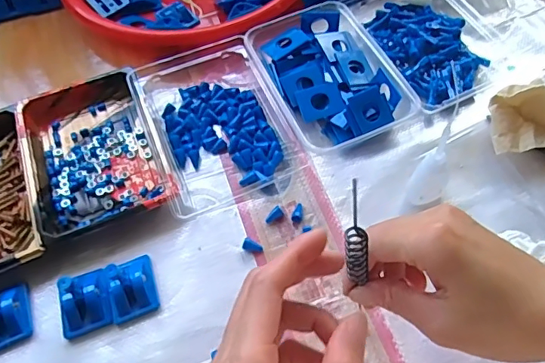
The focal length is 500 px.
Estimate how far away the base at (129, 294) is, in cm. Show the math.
Opposite edges: (126, 262), (137, 318)
Real size ≈ 4.3 cm
Size in the image = √((137 - 126)² + (318 - 262)²) = 57 px
Distance from the camera = focal length · real size / size in the image = 500 · 4.3 / 57 = 37.7 cm
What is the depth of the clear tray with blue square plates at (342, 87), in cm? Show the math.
Opposite edges: (296, 12), (367, 139)
Real size ≈ 14.1 cm
Size in the image = √((367 - 296)² + (139 - 12)²) = 145 px
Distance from the camera = focal length · real size / size in the image = 500 · 14.1 / 145 = 48.6 cm
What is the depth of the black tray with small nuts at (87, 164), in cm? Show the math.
Opposite edges: (38, 225), (174, 180)
Real size ≈ 12.8 cm
Size in the image = √((174 - 38)² + (225 - 180)²) = 143 px
Distance from the camera = focal length · real size / size in the image = 500 · 12.8 / 143 = 44.8 cm
